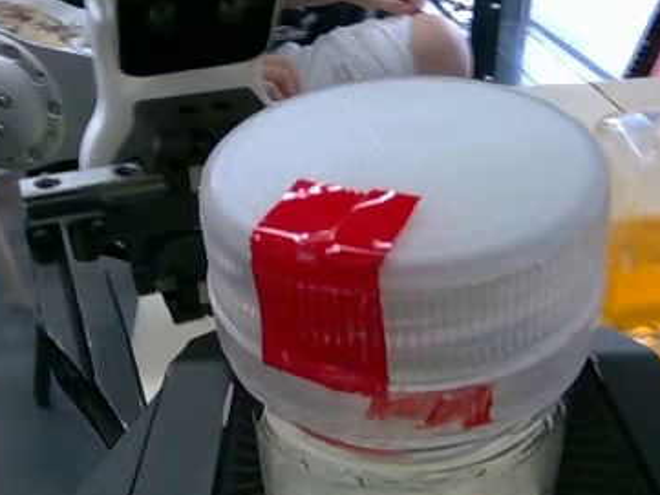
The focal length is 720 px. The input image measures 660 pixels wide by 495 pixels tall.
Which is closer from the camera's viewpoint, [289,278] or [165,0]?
[289,278]

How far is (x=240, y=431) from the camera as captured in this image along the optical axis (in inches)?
2.69

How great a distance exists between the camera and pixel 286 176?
0.065m

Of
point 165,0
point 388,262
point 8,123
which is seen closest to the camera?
point 388,262

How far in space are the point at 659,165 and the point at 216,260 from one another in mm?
298

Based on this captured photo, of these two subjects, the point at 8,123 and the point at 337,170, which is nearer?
the point at 337,170

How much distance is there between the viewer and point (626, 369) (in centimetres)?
7.2

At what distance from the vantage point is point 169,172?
6.91 inches

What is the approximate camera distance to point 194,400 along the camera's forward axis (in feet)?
0.228

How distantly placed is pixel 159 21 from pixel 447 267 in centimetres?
13.3

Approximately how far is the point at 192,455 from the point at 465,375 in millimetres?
25

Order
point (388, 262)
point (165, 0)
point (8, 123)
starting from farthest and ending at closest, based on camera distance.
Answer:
1. point (8, 123)
2. point (165, 0)
3. point (388, 262)

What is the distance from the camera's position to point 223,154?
0.070m

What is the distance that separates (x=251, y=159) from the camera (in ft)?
0.223

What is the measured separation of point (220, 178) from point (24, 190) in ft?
0.377

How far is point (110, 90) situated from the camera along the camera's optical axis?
18.5cm

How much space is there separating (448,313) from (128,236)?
5.22 inches

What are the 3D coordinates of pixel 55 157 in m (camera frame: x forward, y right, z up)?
(0.271, -0.103, 0.034)

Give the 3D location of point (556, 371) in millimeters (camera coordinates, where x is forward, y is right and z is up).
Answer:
(64, 20, -11)

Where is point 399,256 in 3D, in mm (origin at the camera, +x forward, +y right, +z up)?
(55, 5, -1)

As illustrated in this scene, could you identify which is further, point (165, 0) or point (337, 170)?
point (165, 0)

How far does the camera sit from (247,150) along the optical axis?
0.229ft
